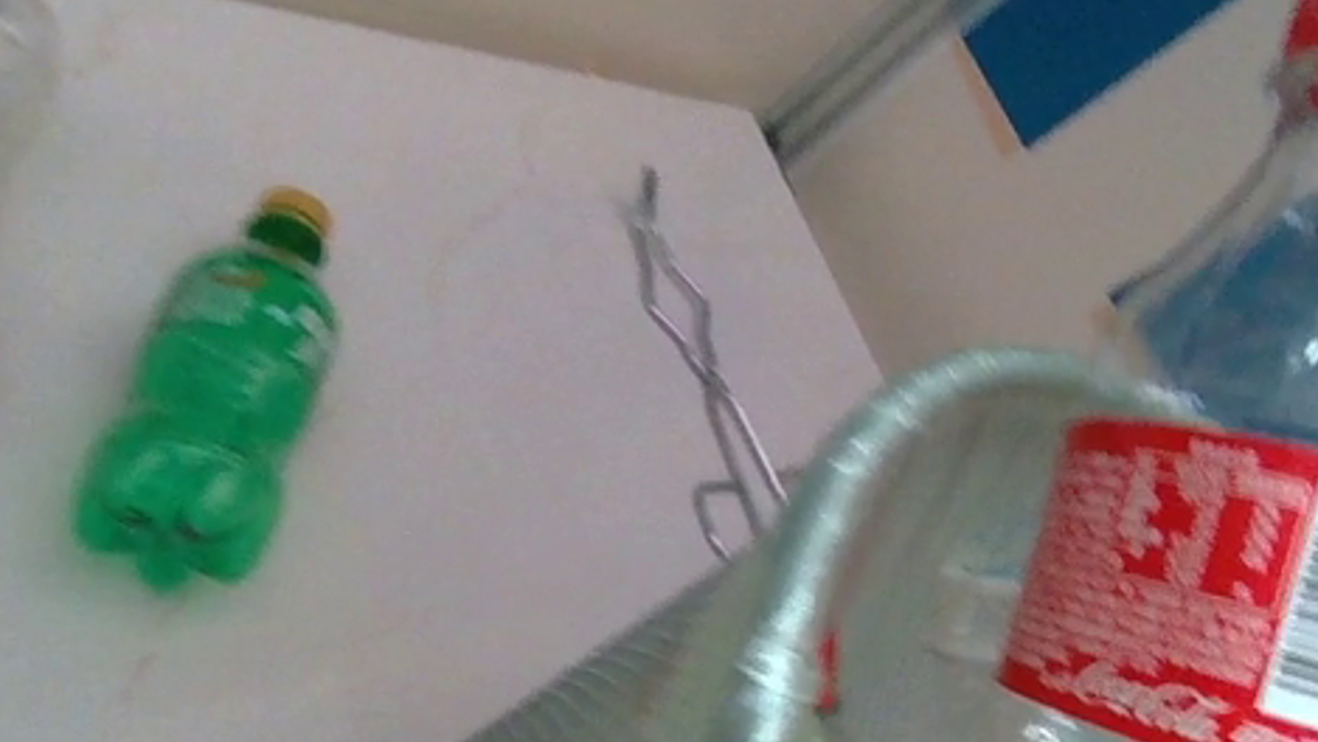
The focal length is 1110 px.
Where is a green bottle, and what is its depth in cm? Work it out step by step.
Pixel: (184, 473)
Opposite edges: (143, 349), (301, 423)
Apparent size = sqrt((301 - 143)^2 + (423 - 349)^2) = 174 px
True size ≈ 5.5 cm
Distance from the camera = focal length * true size / apparent size = 1110 * 5.5 / 174 = 35.1 cm
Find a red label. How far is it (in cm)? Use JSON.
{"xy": [1251, 605], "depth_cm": 15.8}
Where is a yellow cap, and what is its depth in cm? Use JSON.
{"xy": [296, 203], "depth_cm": 42.2}
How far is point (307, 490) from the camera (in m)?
0.418
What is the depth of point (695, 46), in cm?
72.2
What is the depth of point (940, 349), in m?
0.781
